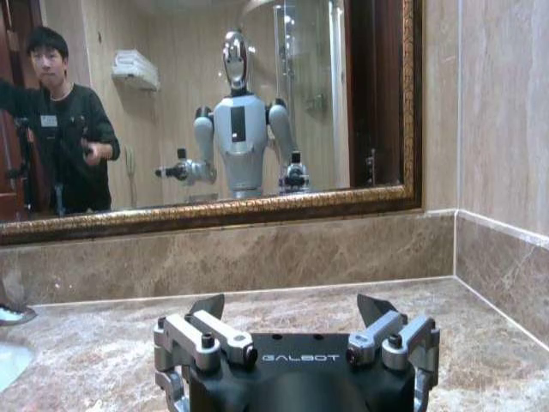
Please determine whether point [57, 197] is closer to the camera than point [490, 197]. no
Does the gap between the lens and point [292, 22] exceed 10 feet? no
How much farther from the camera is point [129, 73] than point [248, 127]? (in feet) 3.1 feet
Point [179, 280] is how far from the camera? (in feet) 2.4 feet
